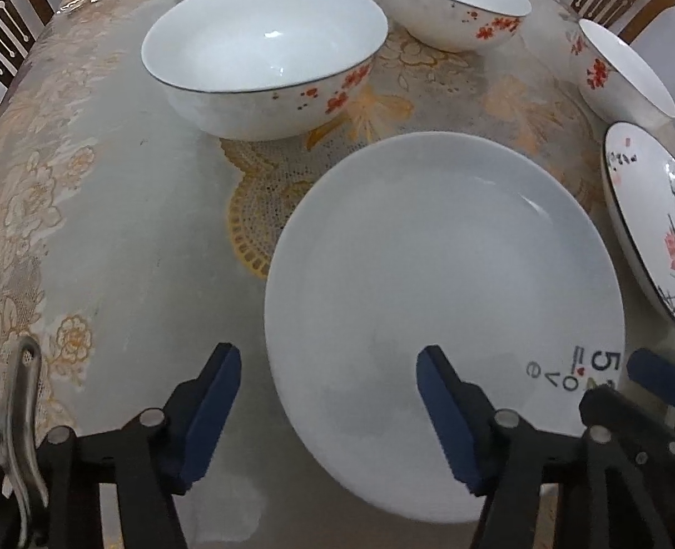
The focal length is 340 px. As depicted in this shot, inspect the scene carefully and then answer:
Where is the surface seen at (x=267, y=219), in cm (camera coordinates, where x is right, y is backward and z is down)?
(-3.5, -16.5, -2.7)

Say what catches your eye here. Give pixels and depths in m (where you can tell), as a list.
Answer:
- plain white plate (443, 304): 0.158 m
- gold lace cloth (61, 193)
- lotus-painted plate (665, 227)

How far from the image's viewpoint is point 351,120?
190mm

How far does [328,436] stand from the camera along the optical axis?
114 mm

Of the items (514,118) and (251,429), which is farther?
(514,118)

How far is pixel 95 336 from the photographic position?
13.8 centimetres

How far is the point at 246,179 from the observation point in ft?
0.562

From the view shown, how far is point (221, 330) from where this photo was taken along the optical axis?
0.480 feet

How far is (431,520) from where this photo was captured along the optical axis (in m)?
0.098

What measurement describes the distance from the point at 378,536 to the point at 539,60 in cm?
39.5

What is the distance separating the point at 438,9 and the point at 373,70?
66mm

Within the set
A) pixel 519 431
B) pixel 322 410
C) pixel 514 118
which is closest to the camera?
pixel 519 431

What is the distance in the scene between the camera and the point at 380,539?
0.397 feet

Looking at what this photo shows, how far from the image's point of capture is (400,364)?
148 mm

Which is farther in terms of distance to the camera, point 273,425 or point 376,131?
point 376,131

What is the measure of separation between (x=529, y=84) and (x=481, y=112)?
3.30 inches

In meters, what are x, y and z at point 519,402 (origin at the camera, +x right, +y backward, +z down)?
(0.090, -0.143, 0.064)

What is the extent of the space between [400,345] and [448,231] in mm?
65
